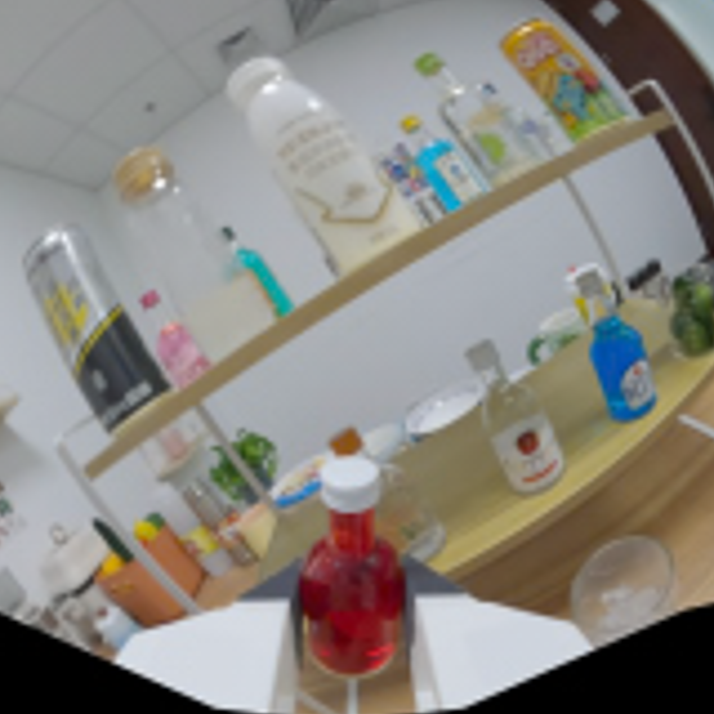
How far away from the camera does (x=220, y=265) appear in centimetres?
19.7

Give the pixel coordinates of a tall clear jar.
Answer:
[171,238]

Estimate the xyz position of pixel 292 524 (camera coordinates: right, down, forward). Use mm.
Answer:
(-66, 173, 374)

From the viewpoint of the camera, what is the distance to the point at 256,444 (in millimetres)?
1411

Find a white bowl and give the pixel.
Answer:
(444,408)

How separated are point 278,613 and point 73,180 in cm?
246.3

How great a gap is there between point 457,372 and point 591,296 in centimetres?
188.8

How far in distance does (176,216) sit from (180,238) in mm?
14

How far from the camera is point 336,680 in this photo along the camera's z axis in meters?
0.305

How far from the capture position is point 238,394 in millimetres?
2062

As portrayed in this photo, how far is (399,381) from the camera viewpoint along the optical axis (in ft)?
6.735

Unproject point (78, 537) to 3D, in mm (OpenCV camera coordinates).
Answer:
(-600, 387, 611)

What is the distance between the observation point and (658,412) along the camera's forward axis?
19.4 cm

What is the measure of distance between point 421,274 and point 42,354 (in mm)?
1748

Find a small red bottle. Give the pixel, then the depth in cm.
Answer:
(354,595), 9.3 cm

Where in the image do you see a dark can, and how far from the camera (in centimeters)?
(91, 327), 19.2 centimeters

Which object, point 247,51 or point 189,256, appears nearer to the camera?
point 189,256

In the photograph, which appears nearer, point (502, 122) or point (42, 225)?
point (502, 122)

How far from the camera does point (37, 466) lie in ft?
2.568

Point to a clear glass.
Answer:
[622,586]

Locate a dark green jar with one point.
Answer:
(693,314)

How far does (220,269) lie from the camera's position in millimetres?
196

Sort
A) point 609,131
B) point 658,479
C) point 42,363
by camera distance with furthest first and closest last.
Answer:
point 42,363
point 658,479
point 609,131
